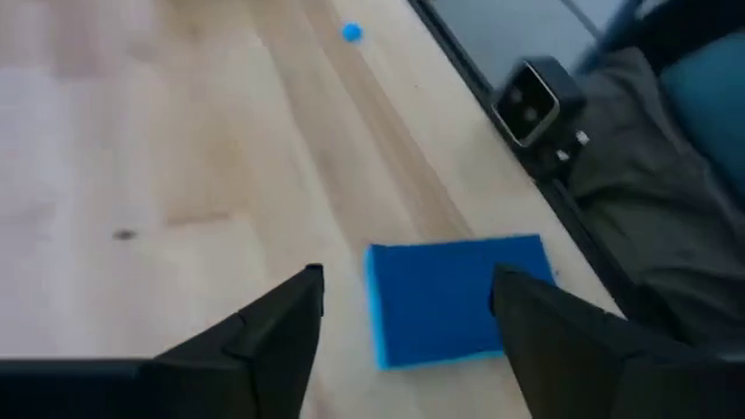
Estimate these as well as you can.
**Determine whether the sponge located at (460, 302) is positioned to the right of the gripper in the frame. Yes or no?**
yes

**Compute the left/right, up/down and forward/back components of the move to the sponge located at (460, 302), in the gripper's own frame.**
right 3.4 cm; down 5.6 cm; forward 7.3 cm

